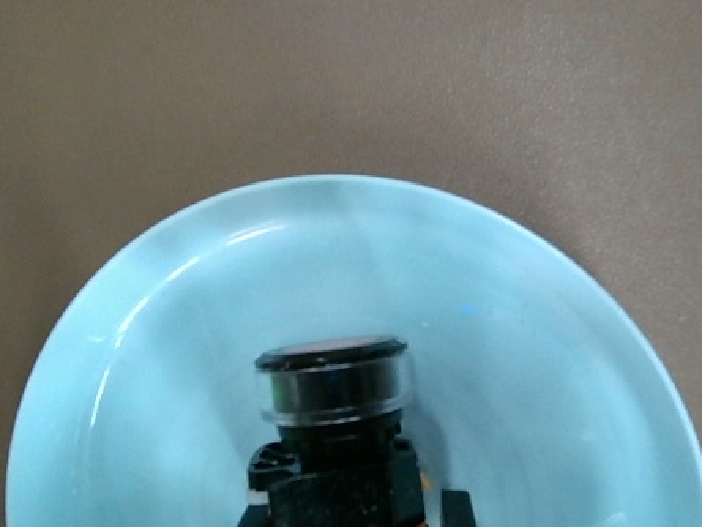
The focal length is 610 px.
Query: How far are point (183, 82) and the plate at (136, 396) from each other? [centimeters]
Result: 8.9
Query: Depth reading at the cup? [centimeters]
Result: Not in frame
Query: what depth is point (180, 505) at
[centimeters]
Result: 17.3
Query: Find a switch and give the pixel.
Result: (333, 459)
